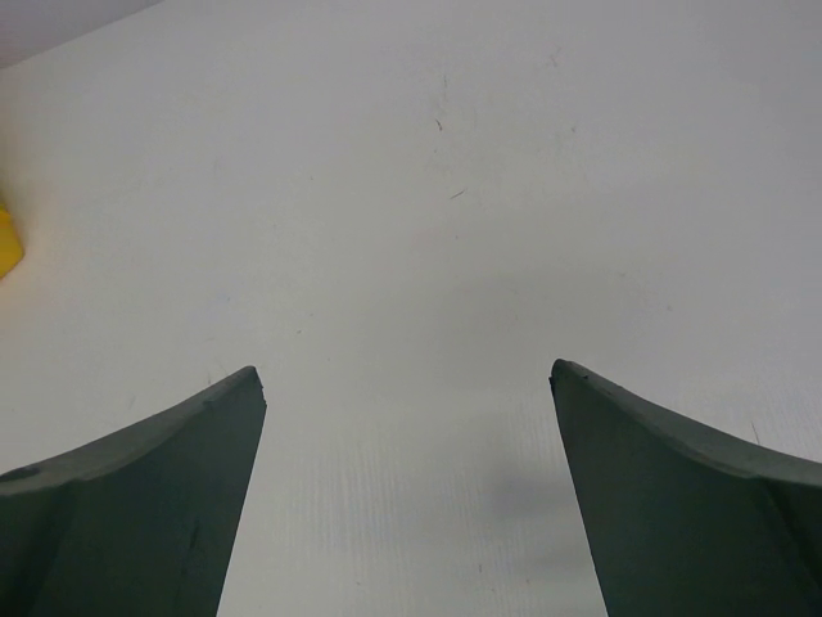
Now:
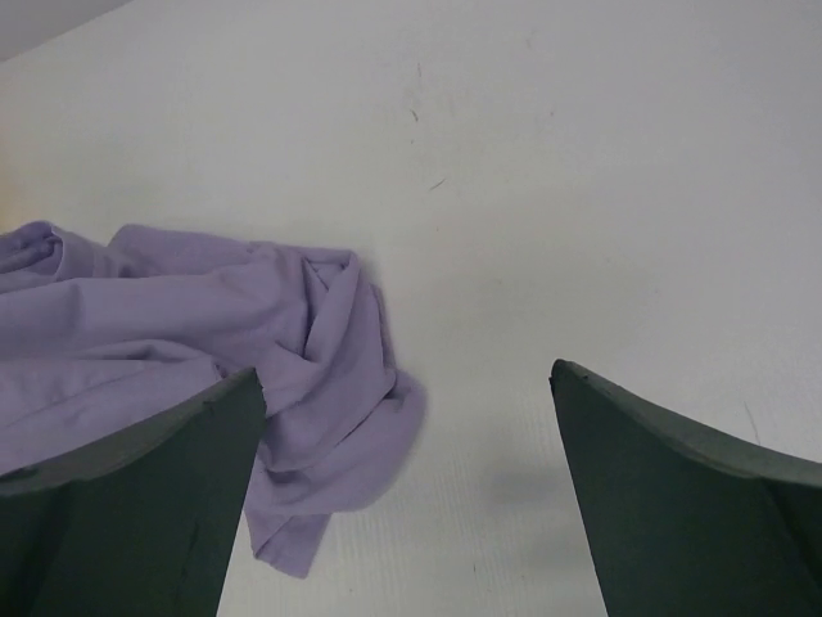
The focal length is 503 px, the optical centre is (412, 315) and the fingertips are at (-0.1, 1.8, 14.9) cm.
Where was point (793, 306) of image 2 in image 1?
[794, 321]
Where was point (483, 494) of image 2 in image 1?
[489, 495]
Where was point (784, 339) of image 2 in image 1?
[784, 352]
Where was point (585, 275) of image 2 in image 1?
[594, 286]
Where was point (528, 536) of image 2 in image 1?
[532, 538]
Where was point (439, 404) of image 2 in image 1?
[445, 406]
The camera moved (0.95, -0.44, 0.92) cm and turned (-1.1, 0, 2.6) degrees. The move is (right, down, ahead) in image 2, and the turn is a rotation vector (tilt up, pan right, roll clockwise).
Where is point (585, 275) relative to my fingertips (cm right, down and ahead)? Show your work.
In image 1: (594, 286)
Lens distortion: small
Without the rotation = (594, 286) rotated by (1.1, 0, -2.6) degrees = (593, 268)
Disparity in x = 593 - 585 = 8 px, too small to triangulate
Depth by eye: about 31.2 cm
Right of the camera = (x - centre x) * depth / focal length = (585 - 412) * 31.2 / 503 = 10.7 cm
Down from the camera = (y - centre y) * depth / focal length = (275 - 315) * 31.2 / 503 = -2.5 cm
Offset = (right, down, depth) - fingertips = (10.7, -2.5, 31.2) - (-0.1, 1.8, 14.9) = (10.8, -4.3, 16.3) cm
If I closed now, would that point be between the fingertips? no
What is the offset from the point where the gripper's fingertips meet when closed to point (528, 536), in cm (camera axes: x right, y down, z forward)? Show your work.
In image 1: (532, 538)
Lens distortion: small
Without the rotation = (532, 538) rotated by (1.1, 0, -2.6) degrees = (541, 521)
Disparity in y = 521 - 536 = -15 px
Pixels from centre = 521 - 315 = 206 px
Depth = (focal length * move down - pixels from centre * move ahead) / disparity = (503 * (-0.44) - 206 * 0.92) / (-15) = (-221.32 - 189.52) / (-15) = -410.84 / (-15) = 27.4 cm
Right of the camera = (x - centre x) * depth / focal length = (528 - 412) * 27.4 / 503 = 6.3 cm
Down from the camera = (y - centre y) * depth / focal length = (536 - 315) * 27.4 / 503 = 12.0 cm
Offset = (right, down, depth) - fingertips = (6.3, 12.0, 27.4) - (-0.1, 1.8, 14.9) = (6.4, 10.2, 12.5) cm
If I closed now, would that point be between the fingertips? no
